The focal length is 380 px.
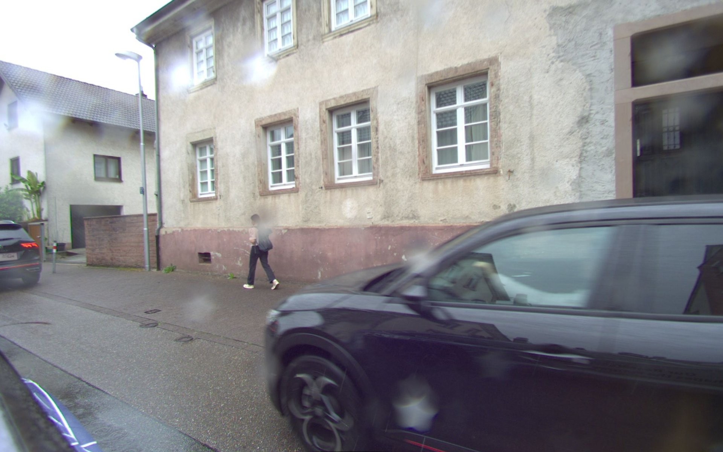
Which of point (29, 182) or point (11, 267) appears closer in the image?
point (11, 267)

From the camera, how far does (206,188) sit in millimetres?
10361

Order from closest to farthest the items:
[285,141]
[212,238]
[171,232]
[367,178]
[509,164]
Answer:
[509,164]
[367,178]
[285,141]
[212,238]
[171,232]

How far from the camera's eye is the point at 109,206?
65.6 ft

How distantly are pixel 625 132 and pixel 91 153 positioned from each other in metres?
22.2

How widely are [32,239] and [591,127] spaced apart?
37.8ft

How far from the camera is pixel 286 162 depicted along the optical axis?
842cm

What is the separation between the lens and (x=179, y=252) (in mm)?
10598

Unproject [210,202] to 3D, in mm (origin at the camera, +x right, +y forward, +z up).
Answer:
(-3791, 9789, 559)

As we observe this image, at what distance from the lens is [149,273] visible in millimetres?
10960

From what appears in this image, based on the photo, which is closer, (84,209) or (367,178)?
(367,178)

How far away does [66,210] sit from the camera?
18.1 metres

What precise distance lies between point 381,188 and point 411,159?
750mm

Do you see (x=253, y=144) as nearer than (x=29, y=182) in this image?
Yes

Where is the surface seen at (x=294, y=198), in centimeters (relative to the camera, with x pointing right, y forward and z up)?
(-132, 802, 55)

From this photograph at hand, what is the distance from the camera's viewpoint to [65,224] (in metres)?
18.1

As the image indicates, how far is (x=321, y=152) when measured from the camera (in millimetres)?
7598

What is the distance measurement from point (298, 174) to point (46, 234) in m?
16.2

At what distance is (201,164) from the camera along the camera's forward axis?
1046 centimetres

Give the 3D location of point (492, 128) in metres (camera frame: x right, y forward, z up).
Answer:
(2.15, 5.91, 1.47)

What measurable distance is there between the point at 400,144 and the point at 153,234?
28.8ft

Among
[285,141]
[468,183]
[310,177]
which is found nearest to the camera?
[468,183]

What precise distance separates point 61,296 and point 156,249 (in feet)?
10.6
